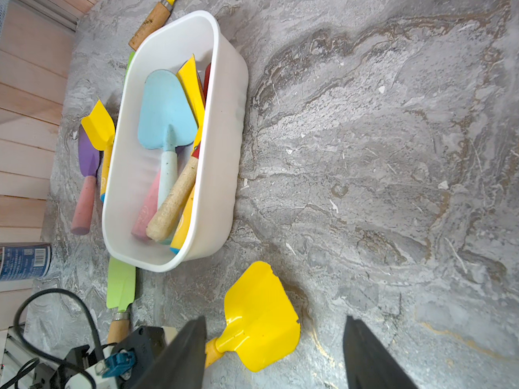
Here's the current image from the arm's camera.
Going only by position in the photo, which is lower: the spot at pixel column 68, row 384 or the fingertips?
The spot at pixel column 68, row 384 is lower in the photo.
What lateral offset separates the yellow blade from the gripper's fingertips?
Best guess: 1.5 centimetres left.
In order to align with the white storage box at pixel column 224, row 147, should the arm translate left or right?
Left.
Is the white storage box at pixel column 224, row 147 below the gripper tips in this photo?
No.
